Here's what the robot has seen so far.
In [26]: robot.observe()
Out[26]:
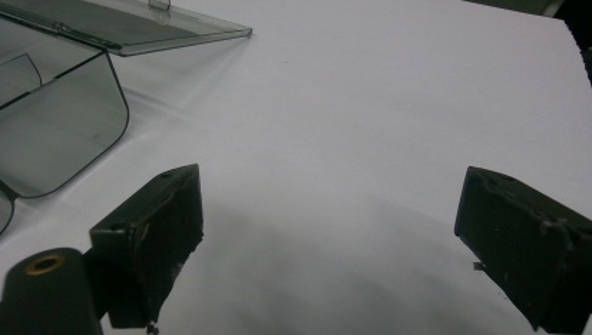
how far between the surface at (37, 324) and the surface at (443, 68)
~0.265 m
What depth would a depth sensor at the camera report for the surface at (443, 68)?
~0.239 m
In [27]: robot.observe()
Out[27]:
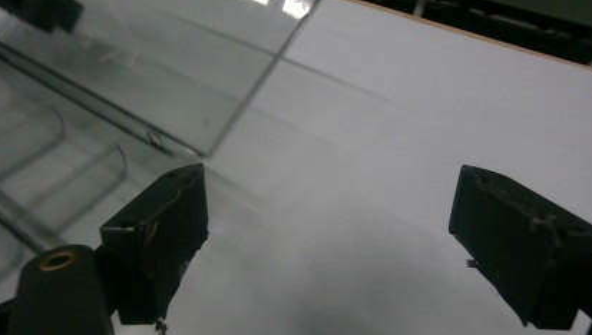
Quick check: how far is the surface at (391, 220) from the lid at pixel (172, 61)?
~0.226 m
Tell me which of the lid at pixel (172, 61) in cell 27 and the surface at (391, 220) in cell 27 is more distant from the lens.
the lid at pixel (172, 61) in cell 27
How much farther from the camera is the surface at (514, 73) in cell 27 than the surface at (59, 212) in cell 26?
0.157 m
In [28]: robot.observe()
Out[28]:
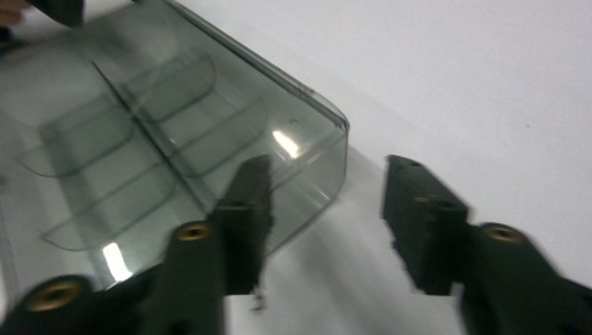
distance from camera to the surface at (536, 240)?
~0.136 m
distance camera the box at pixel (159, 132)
~0.200 m
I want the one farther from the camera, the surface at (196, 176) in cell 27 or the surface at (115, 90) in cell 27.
the surface at (115, 90) in cell 27
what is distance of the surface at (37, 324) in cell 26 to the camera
~0.046 m
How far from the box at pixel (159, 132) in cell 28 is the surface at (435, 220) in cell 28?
~0.178 m
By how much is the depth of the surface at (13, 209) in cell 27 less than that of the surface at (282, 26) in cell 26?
0.089 m
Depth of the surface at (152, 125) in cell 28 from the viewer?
~0.205 m
